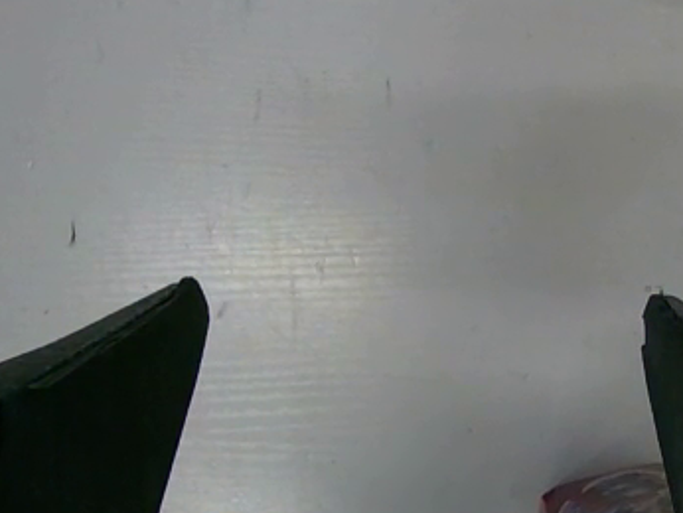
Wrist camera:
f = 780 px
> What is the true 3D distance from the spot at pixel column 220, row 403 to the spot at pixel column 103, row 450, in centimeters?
Around 26.1 cm, point to point.
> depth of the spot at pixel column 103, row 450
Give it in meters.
Close to 0.115 m.
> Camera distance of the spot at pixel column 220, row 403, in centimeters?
The spot at pixel column 220, row 403 sits about 37.3 cm away.
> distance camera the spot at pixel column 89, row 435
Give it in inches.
Roughly 4.4 in from the viewpoint.
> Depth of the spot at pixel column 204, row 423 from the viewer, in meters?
Maybe 0.372 m.
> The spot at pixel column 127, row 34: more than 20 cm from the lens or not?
yes
